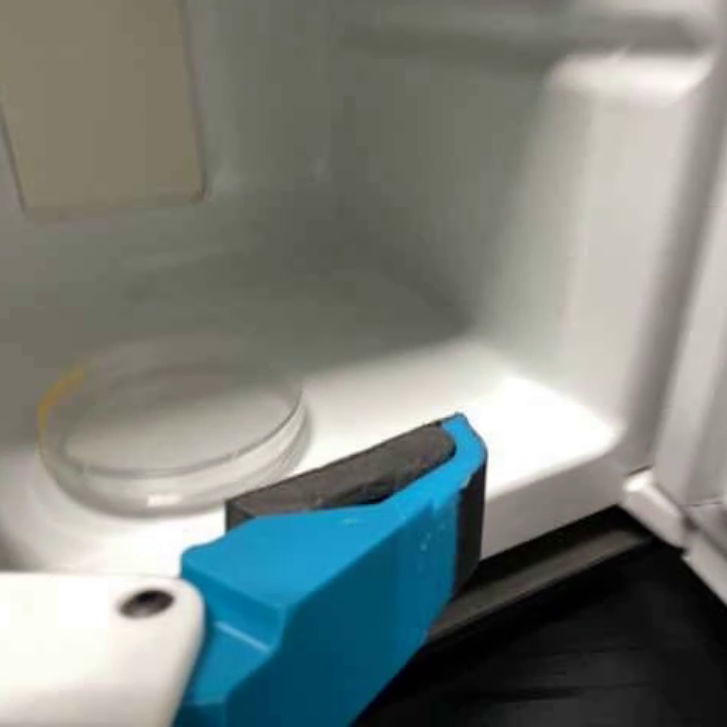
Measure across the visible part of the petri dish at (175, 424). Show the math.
Physical size ≈ 9.8 cm
Opposite edges: (37, 443), (303, 407)
Apparent size = √((303 − 37)² + (443 − 407)²) = 268 px
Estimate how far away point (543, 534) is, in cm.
29.0
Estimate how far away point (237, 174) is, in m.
0.444
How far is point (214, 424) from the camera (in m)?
0.282
